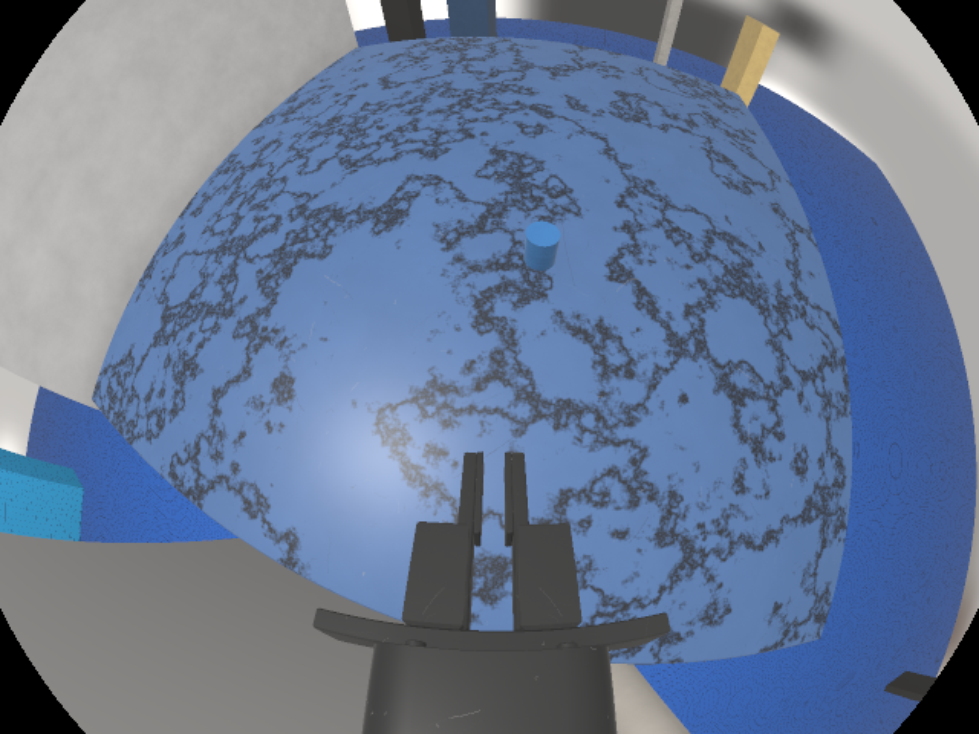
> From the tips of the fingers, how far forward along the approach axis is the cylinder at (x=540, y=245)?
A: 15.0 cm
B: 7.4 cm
A
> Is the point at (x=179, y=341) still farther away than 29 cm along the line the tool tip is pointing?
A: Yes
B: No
B
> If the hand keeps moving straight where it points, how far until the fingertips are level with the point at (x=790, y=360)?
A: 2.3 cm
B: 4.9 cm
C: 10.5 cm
C
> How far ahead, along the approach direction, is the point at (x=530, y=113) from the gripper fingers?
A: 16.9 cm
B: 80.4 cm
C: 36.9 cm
C
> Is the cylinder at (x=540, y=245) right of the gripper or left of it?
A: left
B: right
B
